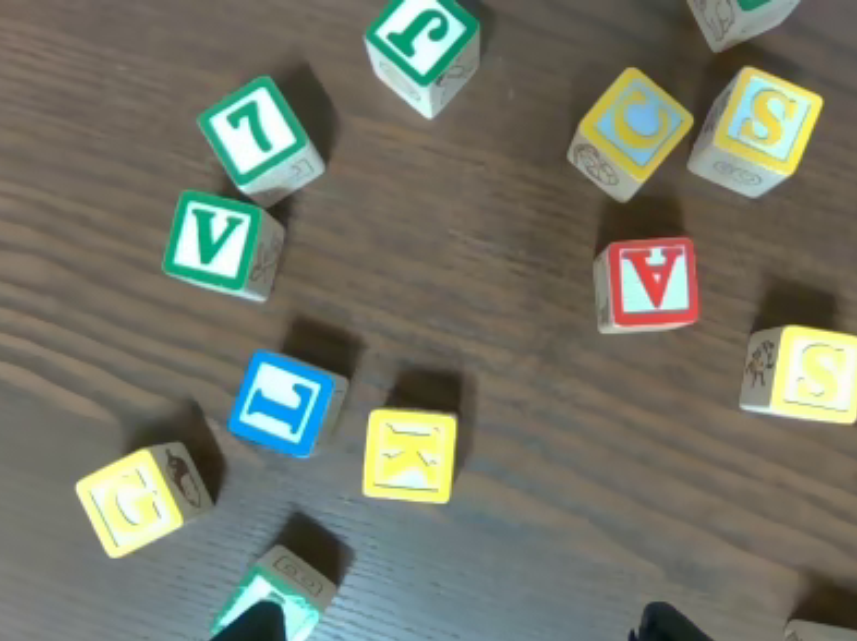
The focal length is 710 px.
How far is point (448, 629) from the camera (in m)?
0.27
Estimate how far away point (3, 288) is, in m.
0.28
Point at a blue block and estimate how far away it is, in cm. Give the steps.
Position in the image: (286, 389)
Edge pixels: (240, 388), (323, 420)
Apparent size = √((323 - 240)² + (420 - 388)²) = 89 px
Physical size ≈ 3.1 cm
Distance = focal length × physical size / apparent size = 710 × 3.1 / 89 = 24.7 cm
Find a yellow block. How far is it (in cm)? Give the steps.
Position in the image: (408, 469)
Edge pixels: (406, 501), (414, 409)
Apparent size = √((414 - 406)² + (501 - 409)²) = 92 px
Physical size ≈ 3.1 cm
Distance = focal length × physical size / apparent size = 710 × 3.1 / 92 = 23.9 cm
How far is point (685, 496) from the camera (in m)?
0.27
